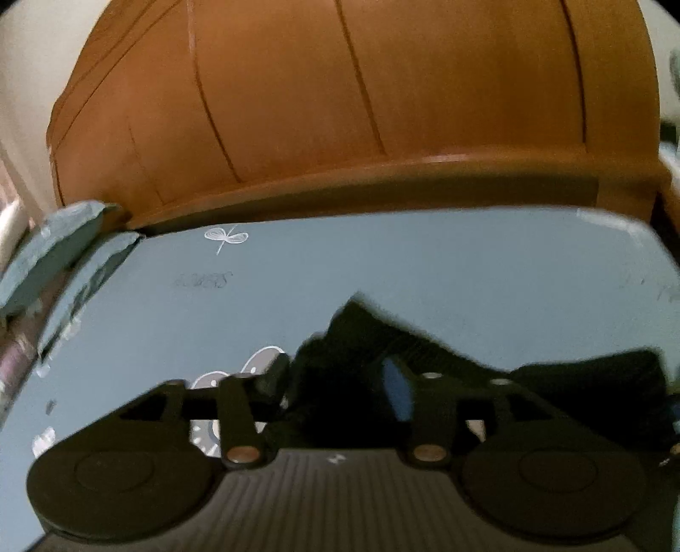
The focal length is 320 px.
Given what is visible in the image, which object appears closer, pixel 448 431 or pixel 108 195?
pixel 448 431

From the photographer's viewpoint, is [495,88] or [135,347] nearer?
[495,88]

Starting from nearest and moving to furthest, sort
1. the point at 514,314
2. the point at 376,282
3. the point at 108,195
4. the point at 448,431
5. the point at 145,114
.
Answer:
1. the point at 448,431
2. the point at 514,314
3. the point at 376,282
4. the point at 145,114
5. the point at 108,195

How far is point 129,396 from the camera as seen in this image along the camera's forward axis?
0.31 metres

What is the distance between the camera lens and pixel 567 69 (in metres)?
0.21

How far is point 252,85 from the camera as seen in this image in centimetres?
37.2

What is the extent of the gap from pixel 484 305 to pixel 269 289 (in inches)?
9.28

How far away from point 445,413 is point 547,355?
0.592 feet

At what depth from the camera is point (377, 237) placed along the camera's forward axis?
37.3cm

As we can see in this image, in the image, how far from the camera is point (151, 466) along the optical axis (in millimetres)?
49

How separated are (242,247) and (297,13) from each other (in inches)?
13.65

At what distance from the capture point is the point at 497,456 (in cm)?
5.2

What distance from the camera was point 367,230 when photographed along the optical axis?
0.39m

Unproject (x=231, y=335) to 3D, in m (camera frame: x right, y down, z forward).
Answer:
(-0.116, 0.057, 0.332)

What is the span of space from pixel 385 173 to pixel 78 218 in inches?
28.98

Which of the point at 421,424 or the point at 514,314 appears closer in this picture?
the point at 421,424

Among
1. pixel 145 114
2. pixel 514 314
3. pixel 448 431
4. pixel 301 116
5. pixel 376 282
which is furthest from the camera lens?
pixel 145 114

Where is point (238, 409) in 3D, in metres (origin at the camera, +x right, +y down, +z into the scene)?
(-0.027, 0.034, 0.079)

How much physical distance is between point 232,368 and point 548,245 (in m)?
0.34

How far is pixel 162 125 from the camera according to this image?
0.48 meters

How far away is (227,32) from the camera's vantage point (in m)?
0.33

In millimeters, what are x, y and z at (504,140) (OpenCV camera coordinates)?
(184, -157, 292)

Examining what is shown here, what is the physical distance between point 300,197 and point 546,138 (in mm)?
335
